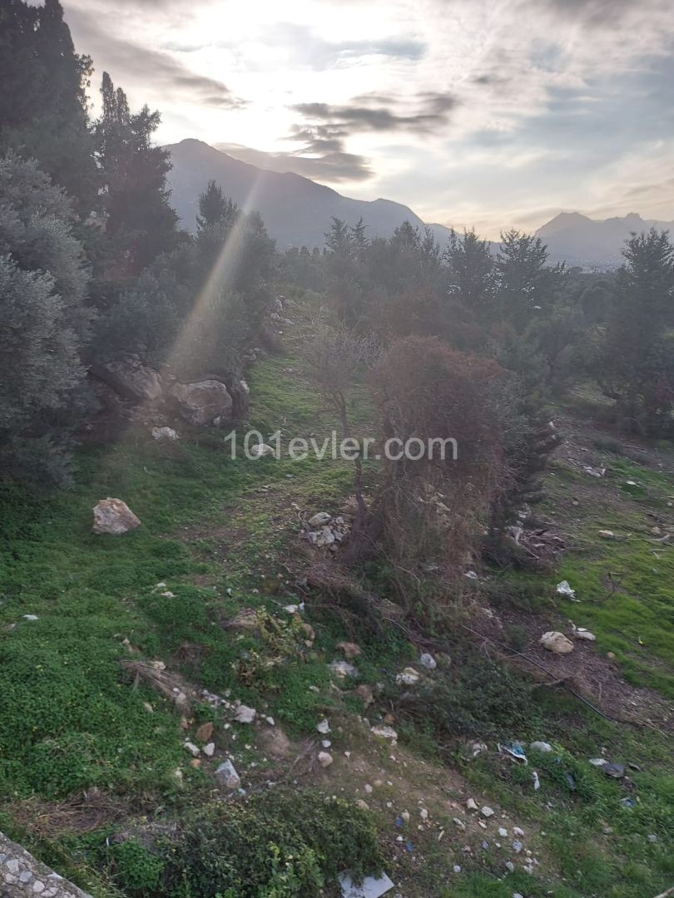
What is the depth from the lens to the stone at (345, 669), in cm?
718.4
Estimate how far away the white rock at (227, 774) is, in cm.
514.1
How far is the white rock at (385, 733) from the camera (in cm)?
637.9
